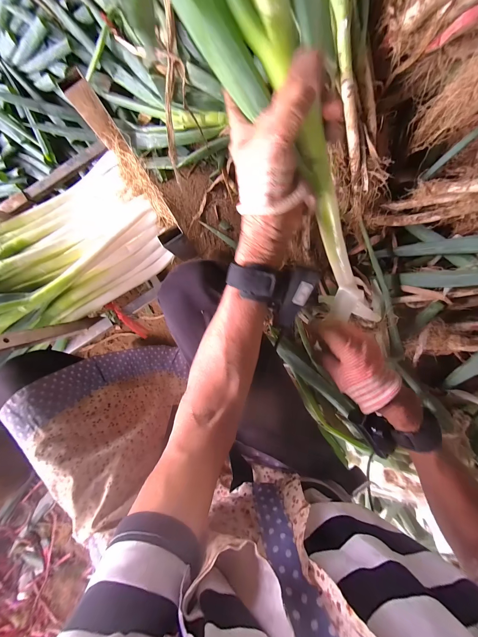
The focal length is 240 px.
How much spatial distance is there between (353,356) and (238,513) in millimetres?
209

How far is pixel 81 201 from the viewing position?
1.647 ft

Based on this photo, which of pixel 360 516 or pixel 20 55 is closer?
pixel 360 516

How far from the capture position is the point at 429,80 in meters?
0.460

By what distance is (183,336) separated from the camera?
29.2 cm

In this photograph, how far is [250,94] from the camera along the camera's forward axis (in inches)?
6.97

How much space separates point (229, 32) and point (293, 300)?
0.204m

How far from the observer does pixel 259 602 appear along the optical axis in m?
0.157

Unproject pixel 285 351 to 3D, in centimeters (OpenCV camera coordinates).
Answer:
(12.5, 8.8, 64.1)

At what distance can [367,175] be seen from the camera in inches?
18.86

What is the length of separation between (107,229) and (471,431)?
2.974ft

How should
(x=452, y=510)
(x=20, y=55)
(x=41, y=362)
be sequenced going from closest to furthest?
(x=452, y=510)
(x=41, y=362)
(x=20, y=55)

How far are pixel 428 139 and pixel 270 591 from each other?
0.693 m

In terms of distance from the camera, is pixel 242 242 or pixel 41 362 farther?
pixel 41 362

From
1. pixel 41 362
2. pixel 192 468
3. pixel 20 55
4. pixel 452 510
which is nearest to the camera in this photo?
pixel 192 468

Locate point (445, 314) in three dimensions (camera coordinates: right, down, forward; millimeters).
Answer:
(492, -9, 572)

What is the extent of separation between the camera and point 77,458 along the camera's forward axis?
1.102 feet

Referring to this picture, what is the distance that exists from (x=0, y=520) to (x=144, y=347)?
2.564 ft

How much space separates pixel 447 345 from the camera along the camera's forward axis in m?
0.508

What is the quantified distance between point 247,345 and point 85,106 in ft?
1.606

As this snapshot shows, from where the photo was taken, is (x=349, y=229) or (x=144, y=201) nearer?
(x=144, y=201)

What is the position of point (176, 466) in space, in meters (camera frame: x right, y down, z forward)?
(-0.054, 0.129, 0.209)

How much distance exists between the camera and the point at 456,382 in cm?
54.5
